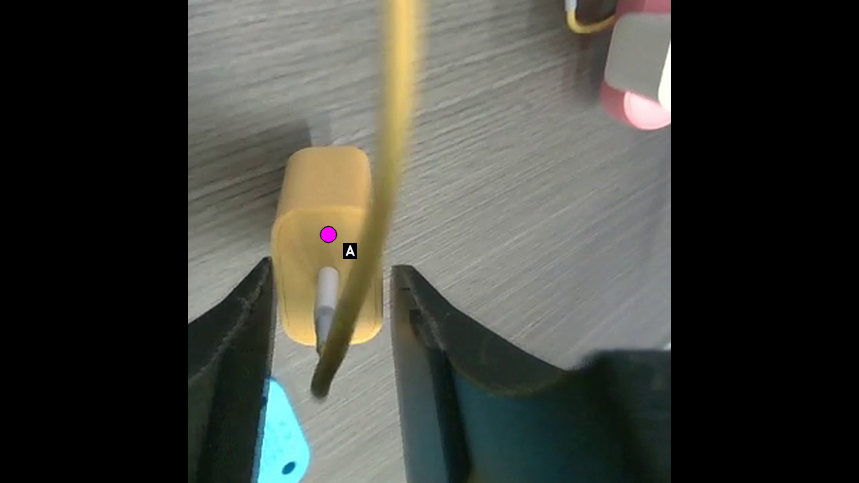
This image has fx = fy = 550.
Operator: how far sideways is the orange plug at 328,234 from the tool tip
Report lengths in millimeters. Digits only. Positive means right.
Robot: -2
